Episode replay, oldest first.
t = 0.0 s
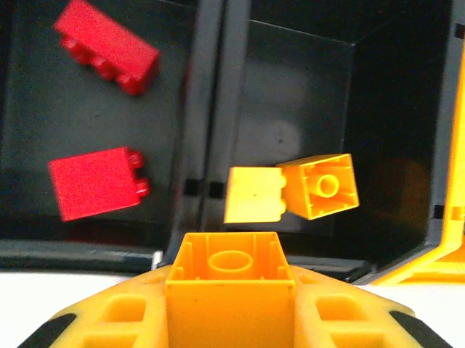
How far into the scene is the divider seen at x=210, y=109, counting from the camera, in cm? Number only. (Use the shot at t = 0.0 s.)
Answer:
11.3
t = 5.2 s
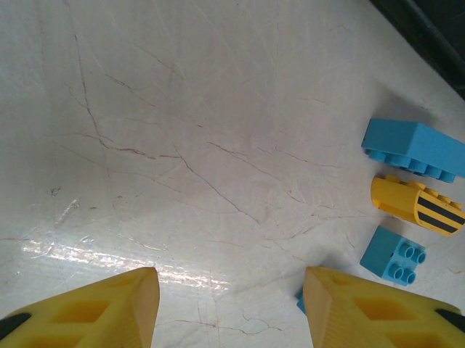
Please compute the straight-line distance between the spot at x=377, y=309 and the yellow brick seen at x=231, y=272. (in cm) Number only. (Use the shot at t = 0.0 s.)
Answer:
3.7
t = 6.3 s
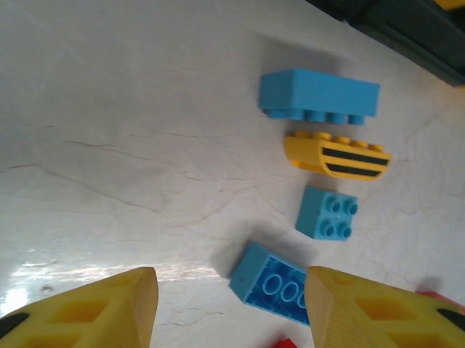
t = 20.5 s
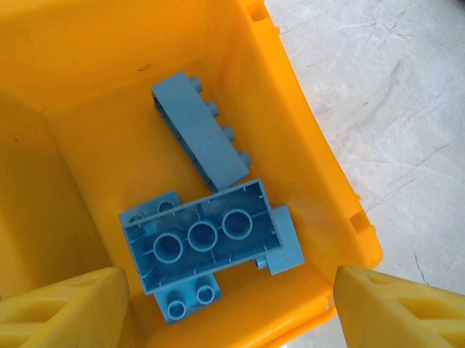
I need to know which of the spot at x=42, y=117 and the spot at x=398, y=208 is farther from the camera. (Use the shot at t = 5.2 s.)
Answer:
spot at x=398, y=208
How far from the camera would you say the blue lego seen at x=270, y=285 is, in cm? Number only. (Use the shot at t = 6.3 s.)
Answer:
17.3
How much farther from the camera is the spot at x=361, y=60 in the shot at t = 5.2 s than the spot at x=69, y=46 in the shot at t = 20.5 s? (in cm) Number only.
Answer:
4.3
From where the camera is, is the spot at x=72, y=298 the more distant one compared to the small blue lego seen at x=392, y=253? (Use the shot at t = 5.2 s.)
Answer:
No
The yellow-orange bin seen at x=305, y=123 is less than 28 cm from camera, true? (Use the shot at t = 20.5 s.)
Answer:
Yes
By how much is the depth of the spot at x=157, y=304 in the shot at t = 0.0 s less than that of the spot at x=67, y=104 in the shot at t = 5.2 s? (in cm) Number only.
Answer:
4.6
